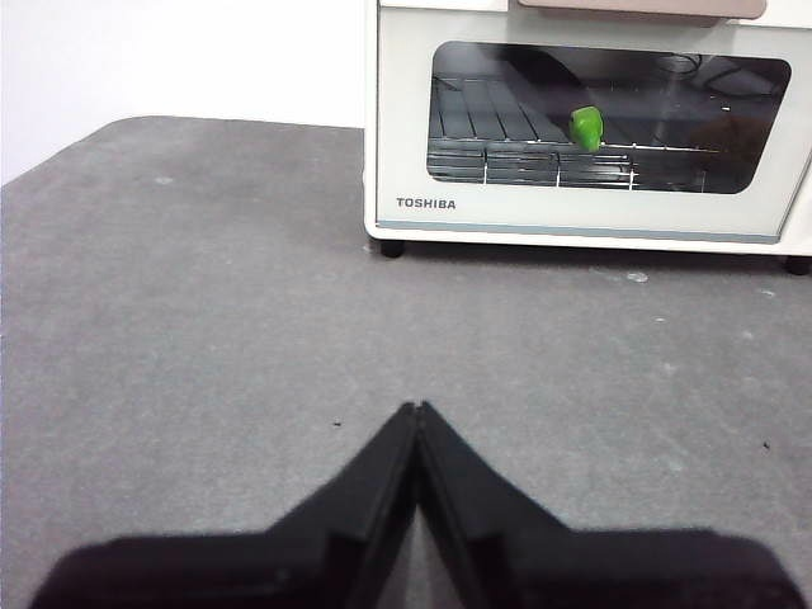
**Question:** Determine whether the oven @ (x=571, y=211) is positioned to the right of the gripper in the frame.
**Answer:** yes

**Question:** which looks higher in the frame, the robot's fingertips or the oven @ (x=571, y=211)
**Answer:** The oven @ (x=571, y=211) is higher in the frame.

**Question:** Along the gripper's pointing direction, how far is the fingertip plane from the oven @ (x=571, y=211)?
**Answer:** Looks like 0.30 m.

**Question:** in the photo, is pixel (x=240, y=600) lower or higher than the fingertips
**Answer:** Pixel (x=240, y=600) is lower in the photo.

